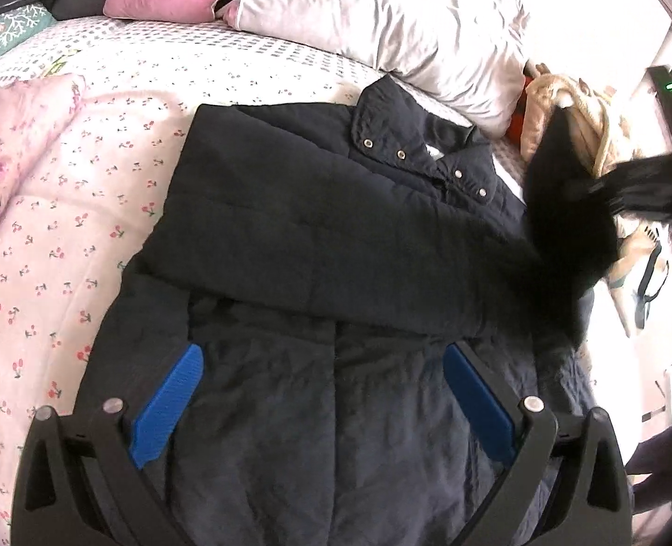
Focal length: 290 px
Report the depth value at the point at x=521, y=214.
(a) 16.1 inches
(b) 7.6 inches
(a) 16.1 inches
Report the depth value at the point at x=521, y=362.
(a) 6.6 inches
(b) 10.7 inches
(b) 10.7 inches
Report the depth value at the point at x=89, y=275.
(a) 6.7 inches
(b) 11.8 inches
(a) 6.7 inches
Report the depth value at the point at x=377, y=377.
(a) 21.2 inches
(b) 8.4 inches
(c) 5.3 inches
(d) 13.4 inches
(b) 8.4 inches
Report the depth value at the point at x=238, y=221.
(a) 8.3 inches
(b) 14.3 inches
(a) 8.3 inches
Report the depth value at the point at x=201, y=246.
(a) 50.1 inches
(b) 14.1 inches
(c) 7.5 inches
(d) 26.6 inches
(c) 7.5 inches
